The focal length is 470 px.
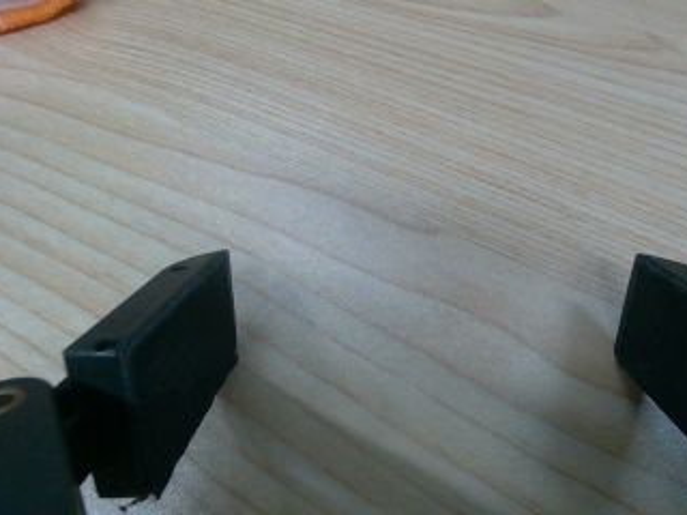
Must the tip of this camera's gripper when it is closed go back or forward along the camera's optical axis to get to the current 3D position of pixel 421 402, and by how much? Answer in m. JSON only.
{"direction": "back", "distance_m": 0.017}

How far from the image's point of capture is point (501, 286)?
0.343 feet

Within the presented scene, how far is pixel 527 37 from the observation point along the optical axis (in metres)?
0.141

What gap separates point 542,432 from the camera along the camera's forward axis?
3.52 inches

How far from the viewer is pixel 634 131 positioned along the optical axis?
0.122 metres

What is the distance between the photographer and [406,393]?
9.5cm

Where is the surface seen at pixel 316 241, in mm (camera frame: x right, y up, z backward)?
(-6, 4, -113)

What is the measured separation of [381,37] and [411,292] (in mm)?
87

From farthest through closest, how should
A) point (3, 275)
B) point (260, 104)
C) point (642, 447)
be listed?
point (260, 104)
point (3, 275)
point (642, 447)

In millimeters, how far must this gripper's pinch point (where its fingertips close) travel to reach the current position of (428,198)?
24

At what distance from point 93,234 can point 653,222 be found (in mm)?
138

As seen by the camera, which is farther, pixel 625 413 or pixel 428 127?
pixel 428 127

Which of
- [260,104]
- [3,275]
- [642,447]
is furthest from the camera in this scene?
[260,104]

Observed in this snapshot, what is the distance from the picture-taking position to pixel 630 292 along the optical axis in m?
0.082

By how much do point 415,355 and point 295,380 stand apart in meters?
0.026

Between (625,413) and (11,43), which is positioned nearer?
(625,413)

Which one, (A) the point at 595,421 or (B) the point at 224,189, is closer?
(A) the point at 595,421

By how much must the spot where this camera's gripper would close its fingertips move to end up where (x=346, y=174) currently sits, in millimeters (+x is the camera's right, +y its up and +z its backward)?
(-16, 30, -11)

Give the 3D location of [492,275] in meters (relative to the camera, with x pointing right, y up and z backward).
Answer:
(0.035, -0.004, -0.106)

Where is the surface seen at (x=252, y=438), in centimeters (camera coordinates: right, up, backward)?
(-1.8, -3.6, -9.4)

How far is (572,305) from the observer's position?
3.98 inches

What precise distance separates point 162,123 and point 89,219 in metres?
0.034

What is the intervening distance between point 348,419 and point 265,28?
0.403 ft

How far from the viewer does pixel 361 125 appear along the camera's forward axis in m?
0.129

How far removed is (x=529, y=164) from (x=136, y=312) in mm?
99

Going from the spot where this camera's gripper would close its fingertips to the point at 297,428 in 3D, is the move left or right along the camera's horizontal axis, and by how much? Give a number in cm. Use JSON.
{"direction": "left", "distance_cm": 2.7}

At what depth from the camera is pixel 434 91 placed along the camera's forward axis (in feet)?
0.438
